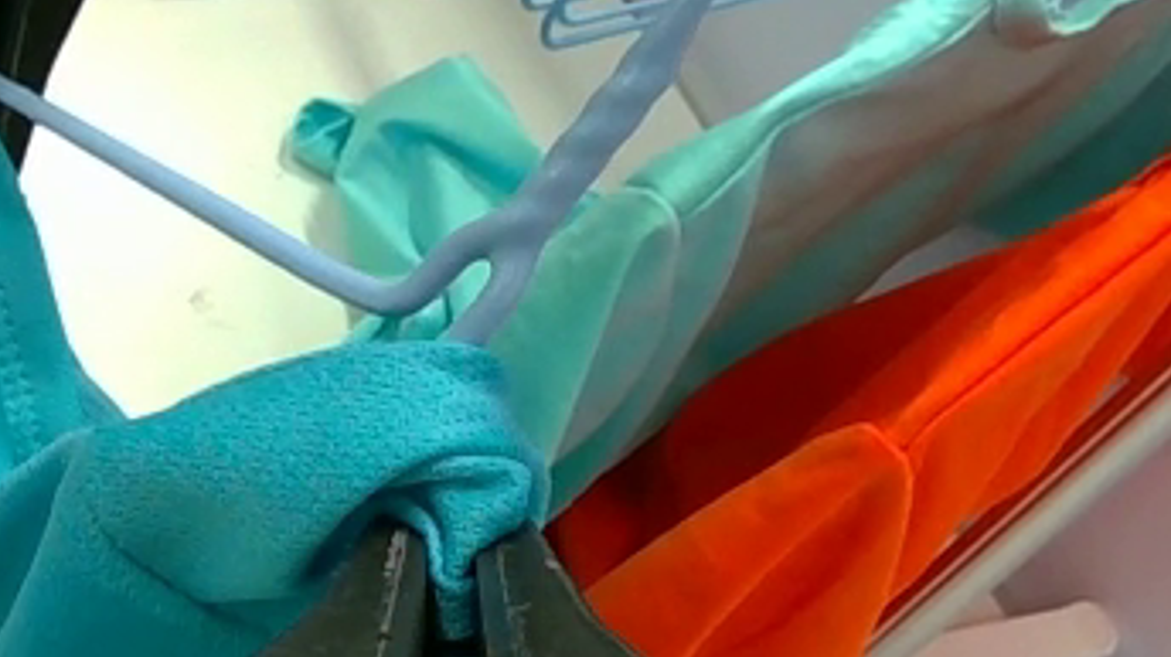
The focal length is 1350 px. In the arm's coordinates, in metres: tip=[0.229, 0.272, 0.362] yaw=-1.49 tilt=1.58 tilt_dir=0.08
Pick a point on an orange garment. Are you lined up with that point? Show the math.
Orange garment: pixel (747, 546)
Going straight down, the gripper lands at: (451, 540)
Error right in the picture ≈ 0.129 m
Error up in the picture ≈ 0.108 m
Picture right, in the arm's axes = (cos(yaw), sin(yaw)) = (cos(-1.49), sin(-1.49)) = (0.081, -0.997)
Picture up, in the arm's axes = (-sin(yaw), cos(yaw)) = (0.997, 0.081)
Move = error right · picture right + error up · picture up = 0.129 · (0.081, -0.997) + 0.108 · (0.997, 0.081) = (0.118, -0.120) m
New position = tip + move = (0.229, 0.272) + (0.118, -0.120) = (0.347, 0.152) m
Distance to move = √(0.118² + (-0.120)²) = 0.168 m
Lined up (within 0.02 m)? 0.168 ≥ 0.02, so no
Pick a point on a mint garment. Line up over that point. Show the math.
Mint garment: pixel (828, 178)
Going straight down, the gripper lands at: (451, 540)
Error right in the picture ≈ 0.155 m
Error up in the picture ≈ 0.223 m
Picture right, in the arm's axes = (cos(yaw), sin(yaw)) = (cos(-1.49), sin(-1.49)) = (0.081, -0.997)
Picture up, in the arm's axes = (-sin(yaw), cos(yaw)) = (0.997, 0.081)
Move = error right · picture right + error up · picture up = 0.155 · (0.081, -0.997) + 0.223 · (0.997, 0.081) = (0.235, -0.136) m
New position = tip + move = (0.229, 0.272) + (0.235, -0.136) = (0.464, 0.136) m
Distance to move = √(0.235² + (-0.136)²) = 0.272 m
Lined up before moving (within 0.02 m)? 0.272 ≥ 0.02, so no
